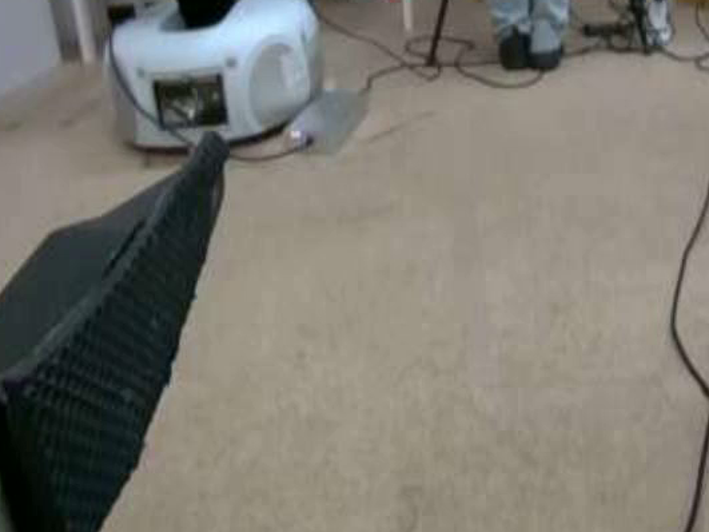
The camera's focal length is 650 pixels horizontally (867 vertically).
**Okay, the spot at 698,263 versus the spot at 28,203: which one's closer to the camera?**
spot at 698,263

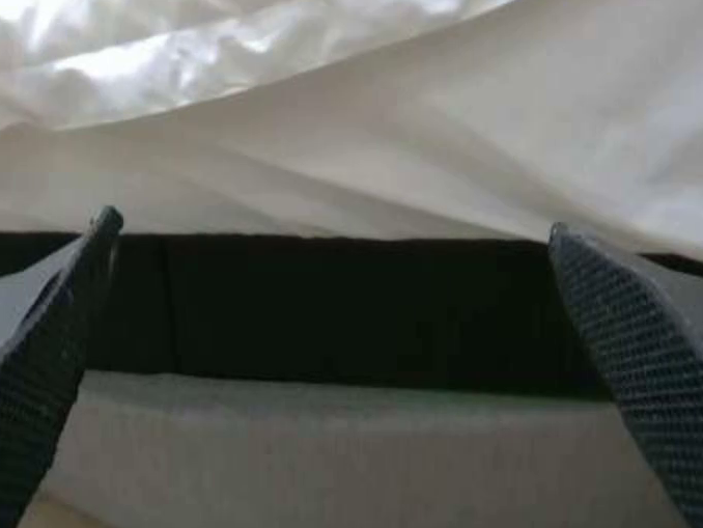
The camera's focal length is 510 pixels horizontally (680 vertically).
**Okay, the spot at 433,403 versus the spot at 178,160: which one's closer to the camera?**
spot at 178,160

